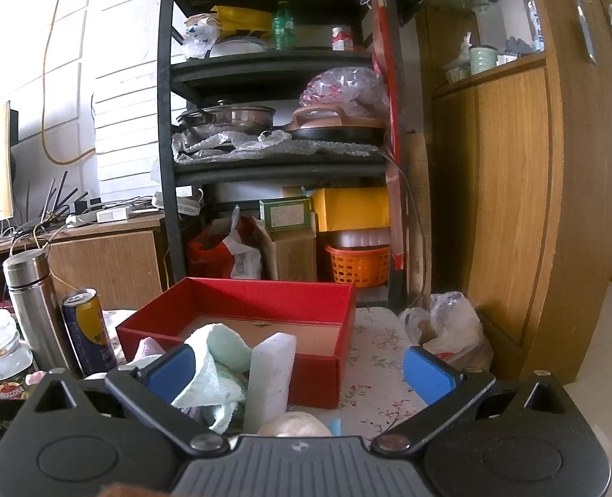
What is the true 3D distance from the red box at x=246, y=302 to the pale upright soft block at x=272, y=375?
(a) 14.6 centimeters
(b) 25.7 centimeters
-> (b) 25.7 centimeters
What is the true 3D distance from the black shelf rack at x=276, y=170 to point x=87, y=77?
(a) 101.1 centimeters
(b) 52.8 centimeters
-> (a) 101.1 centimeters
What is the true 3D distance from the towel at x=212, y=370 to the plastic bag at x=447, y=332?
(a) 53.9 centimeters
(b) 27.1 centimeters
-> (a) 53.9 centimeters
